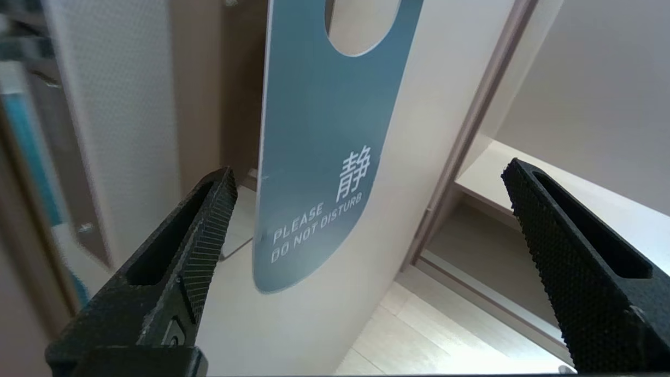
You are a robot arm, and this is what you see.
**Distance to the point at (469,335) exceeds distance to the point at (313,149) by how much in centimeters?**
The gap is 96.5 centimeters.

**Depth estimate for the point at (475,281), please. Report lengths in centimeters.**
Its depth is about 123.6 centimeters.

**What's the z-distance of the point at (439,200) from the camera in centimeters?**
114.9 centimeters, roughly.

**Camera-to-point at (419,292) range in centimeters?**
I'd say 122.2 centimeters.

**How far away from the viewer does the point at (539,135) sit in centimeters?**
The point at (539,135) sits about 129.3 centimeters away.

